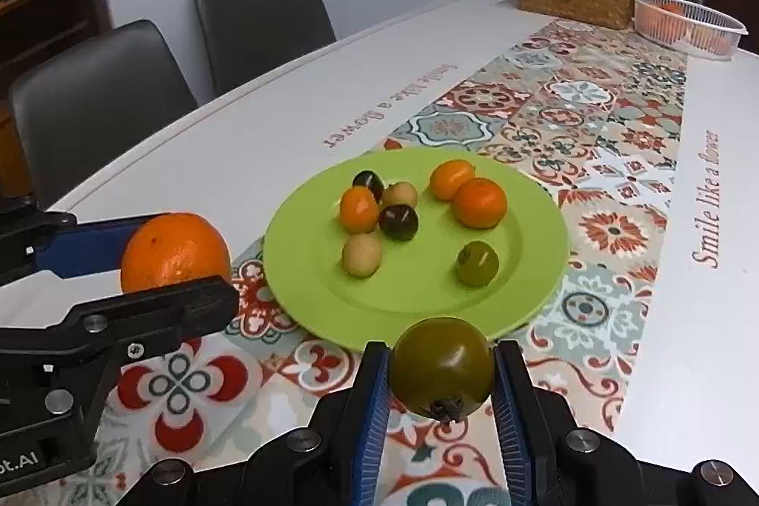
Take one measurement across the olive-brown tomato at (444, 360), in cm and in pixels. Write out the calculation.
Actual span ~ 2.6 cm
Edges: (427, 417), (458, 319)
Apparent span = sqrt((458 - 427)**2 + (417 - 319)**2) = 103 px
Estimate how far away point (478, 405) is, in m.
0.110
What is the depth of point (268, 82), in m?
0.615
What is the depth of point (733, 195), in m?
0.395
